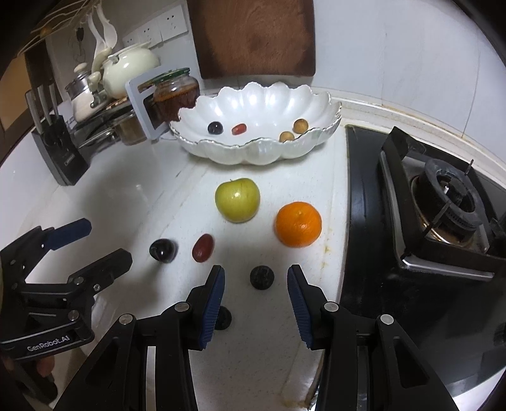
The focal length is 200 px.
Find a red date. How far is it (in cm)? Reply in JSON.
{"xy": [204, 246], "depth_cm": 19.0}
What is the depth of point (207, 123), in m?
0.349
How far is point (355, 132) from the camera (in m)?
0.311
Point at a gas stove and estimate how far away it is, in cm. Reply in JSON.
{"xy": [410, 210], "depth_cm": 14.6}
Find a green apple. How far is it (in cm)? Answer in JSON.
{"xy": [237, 197], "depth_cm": 18.9}
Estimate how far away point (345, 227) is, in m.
0.198
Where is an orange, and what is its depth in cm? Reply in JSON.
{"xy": [297, 224], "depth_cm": 17.1}
